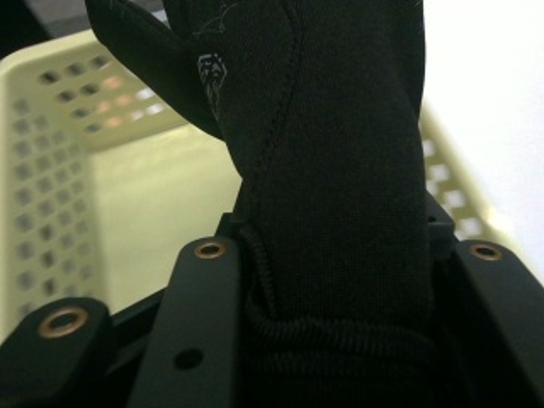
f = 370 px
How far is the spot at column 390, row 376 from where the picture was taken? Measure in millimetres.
Approximately 65 millimetres.

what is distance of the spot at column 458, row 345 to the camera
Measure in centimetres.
Approximately 6.8 centimetres.

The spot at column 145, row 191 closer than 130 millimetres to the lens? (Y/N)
N.

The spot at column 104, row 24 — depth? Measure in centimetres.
Approximately 12.7 centimetres.

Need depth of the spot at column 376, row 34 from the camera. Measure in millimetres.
Approximately 81 millimetres.

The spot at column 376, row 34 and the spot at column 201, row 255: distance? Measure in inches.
Approximately 2.5 inches.

